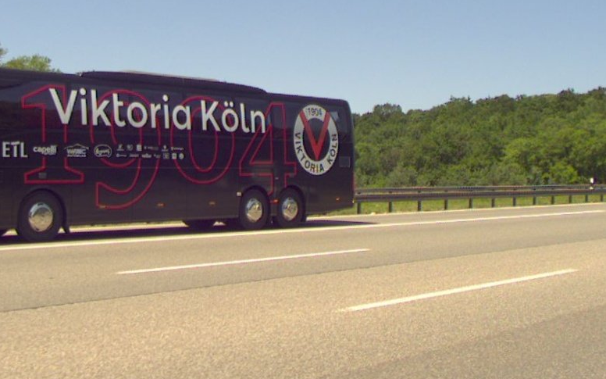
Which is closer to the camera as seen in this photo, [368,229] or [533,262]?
[533,262]

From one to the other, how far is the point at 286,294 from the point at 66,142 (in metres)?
7.76

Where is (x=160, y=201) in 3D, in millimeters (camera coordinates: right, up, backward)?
(-3199, -261, -17174)

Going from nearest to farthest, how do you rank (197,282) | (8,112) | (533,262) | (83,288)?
(83,288) → (197,282) → (533,262) → (8,112)

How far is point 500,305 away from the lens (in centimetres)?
927

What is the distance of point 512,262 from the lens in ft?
44.8

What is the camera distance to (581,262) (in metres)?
14.1

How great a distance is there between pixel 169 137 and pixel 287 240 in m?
3.48

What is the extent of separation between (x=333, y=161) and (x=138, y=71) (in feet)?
21.7

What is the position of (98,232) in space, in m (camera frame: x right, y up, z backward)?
(-4.88, -1.01, -18.06)

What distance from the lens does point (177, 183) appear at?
693 inches

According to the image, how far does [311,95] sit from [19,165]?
29.7 feet

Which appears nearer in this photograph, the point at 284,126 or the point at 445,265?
the point at 445,265

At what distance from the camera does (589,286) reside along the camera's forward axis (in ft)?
36.4

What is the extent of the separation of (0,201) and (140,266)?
14.4 feet

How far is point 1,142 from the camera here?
14.2 meters

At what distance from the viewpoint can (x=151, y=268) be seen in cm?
1141

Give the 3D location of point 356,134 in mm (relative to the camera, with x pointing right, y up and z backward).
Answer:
(1443, 1485, -22387)

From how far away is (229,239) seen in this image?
1664 centimetres

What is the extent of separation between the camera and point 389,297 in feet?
31.4

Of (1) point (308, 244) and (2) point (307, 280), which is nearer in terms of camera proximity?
(2) point (307, 280)

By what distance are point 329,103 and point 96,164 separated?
7.99 m

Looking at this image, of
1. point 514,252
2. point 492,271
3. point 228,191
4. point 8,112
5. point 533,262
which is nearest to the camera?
point 492,271
